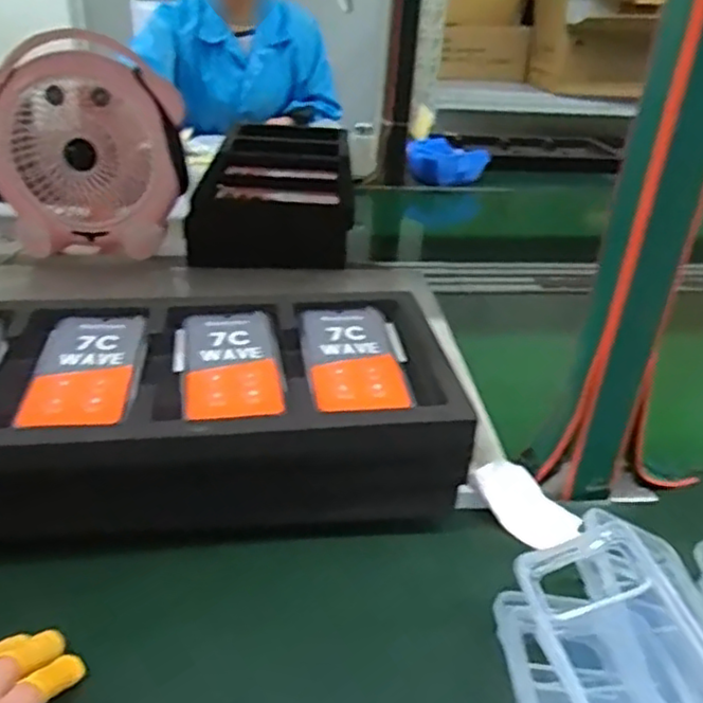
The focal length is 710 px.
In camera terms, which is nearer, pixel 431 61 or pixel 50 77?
pixel 50 77

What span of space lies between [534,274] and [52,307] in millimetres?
674

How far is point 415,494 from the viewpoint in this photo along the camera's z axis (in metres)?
0.550

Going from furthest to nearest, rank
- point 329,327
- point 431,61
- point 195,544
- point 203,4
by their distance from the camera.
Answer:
point 431,61 > point 203,4 > point 329,327 > point 195,544

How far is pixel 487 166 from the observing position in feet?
4.779

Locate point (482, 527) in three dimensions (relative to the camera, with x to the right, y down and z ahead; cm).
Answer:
(10.7, 14.5, 57.7)

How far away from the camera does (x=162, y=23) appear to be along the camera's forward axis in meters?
1.549

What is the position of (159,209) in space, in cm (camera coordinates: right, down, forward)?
(-26.0, -19.1, 96.0)

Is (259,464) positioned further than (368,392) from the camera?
No

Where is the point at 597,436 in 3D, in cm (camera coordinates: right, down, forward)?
(20.3, 7.1, 58.4)

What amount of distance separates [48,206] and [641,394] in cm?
81.7

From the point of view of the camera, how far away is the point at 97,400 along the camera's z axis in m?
0.522

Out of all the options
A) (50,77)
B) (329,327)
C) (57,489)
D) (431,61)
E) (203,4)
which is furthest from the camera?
(431,61)

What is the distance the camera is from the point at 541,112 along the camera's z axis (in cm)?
222.6

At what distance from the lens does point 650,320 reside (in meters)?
0.531

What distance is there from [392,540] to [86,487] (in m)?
0.235

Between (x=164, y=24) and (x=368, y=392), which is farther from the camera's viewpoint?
(x=164, y=24)

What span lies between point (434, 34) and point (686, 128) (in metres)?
1.766

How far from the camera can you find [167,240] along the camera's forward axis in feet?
3.380

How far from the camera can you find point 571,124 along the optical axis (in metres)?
2.200

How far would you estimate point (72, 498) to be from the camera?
50.3cm

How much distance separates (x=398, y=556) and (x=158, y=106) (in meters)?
0.645

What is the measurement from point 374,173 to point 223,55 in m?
0.507
